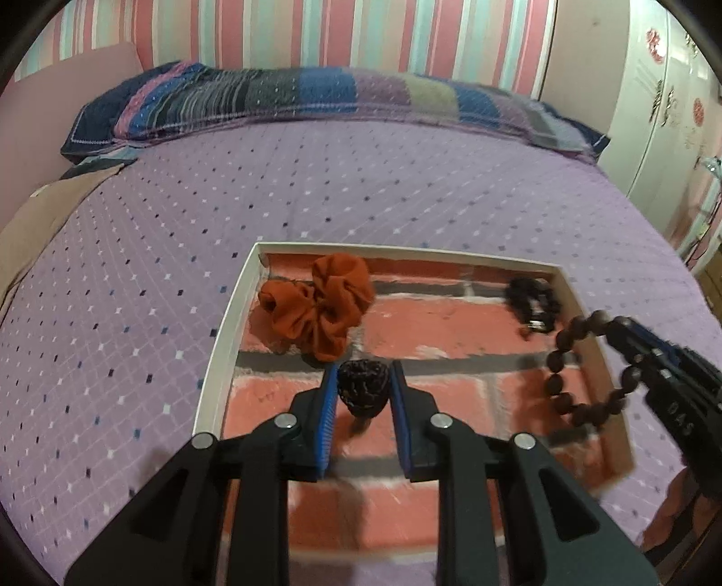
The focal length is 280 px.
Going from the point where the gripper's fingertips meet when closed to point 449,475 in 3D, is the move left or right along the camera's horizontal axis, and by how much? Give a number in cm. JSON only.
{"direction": "right", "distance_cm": 2.0}

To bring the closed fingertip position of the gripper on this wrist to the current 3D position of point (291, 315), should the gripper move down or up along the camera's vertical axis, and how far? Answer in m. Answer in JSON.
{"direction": "up", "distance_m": 0.021}

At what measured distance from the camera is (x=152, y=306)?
0.731 ft

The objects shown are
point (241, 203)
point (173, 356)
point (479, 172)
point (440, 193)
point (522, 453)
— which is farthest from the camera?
point (479, 172)

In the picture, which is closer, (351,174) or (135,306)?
(135,306)

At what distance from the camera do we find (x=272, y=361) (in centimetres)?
20.0

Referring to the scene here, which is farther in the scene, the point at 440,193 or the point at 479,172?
the point at 479,172

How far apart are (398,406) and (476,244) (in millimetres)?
279

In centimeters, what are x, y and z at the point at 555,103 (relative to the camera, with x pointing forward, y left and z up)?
(95.6, -106.3, 105.6)

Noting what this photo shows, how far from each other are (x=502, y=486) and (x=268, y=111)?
85.6cm

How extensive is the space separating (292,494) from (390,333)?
14.4 cm

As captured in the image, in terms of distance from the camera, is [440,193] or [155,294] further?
[440,193]

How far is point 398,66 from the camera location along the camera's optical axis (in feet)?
3.319

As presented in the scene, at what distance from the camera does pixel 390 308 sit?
0.794ft

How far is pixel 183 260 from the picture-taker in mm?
269

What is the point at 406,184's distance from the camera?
40.0 centimetres

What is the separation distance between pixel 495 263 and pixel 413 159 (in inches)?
12.67

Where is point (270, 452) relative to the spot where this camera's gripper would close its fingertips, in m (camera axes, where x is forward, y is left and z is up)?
(-0.072, 0.022, -0.004)

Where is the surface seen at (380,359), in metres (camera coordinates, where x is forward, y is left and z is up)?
(0.209, -0.015, -0.049)

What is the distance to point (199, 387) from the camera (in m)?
0.179

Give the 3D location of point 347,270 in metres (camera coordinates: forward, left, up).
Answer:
(0.207, 0.010, 0.019)

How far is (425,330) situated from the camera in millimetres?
229

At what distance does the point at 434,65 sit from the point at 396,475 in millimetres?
1574

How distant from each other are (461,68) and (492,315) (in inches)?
57.93

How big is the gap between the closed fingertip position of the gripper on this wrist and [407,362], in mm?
88

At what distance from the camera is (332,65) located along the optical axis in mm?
992

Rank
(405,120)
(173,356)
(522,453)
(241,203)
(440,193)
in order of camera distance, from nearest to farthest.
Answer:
1. (522,453)
2. (173,356)
3. (241,203)
4. (440,193)
5. (405,120)
